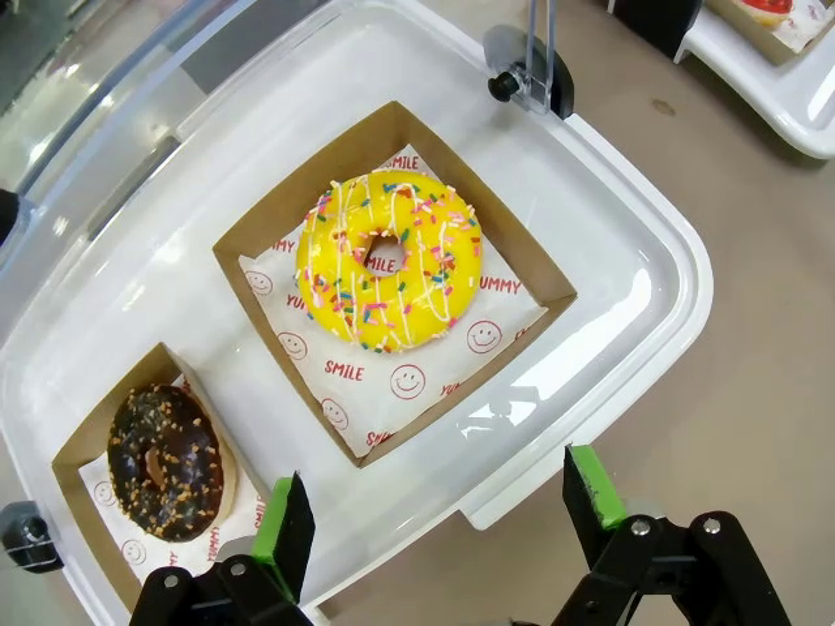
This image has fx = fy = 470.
Check whether the width of the cardboard box near (389,129) is under 300mm.
Answer: yes
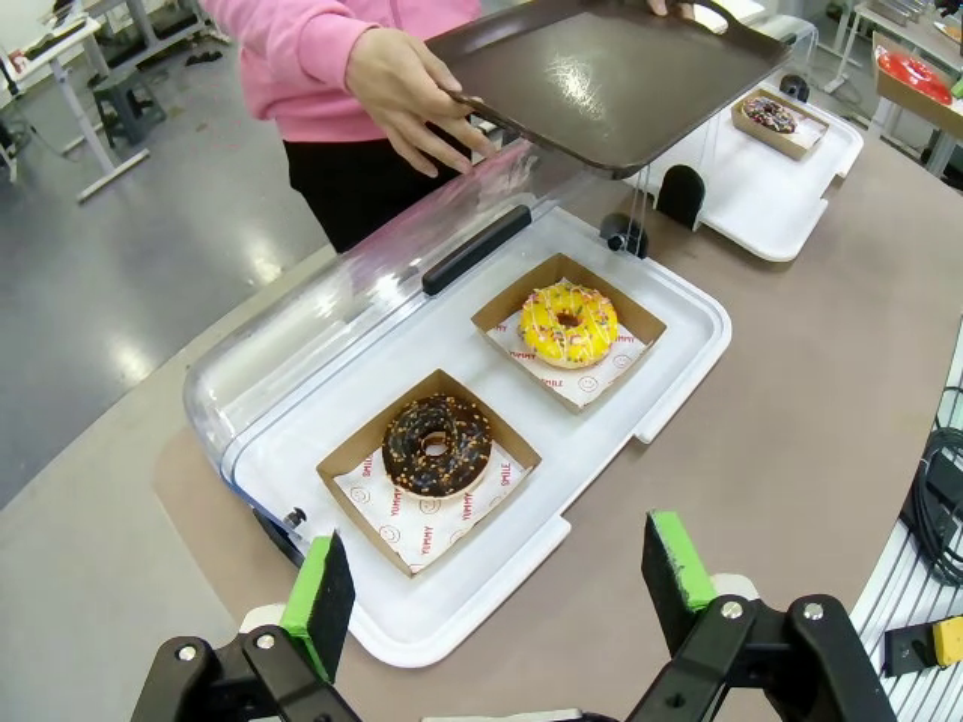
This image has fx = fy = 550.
Check whether the width of the chocolate donut near (432,421) is under 38mm.
Answer: no
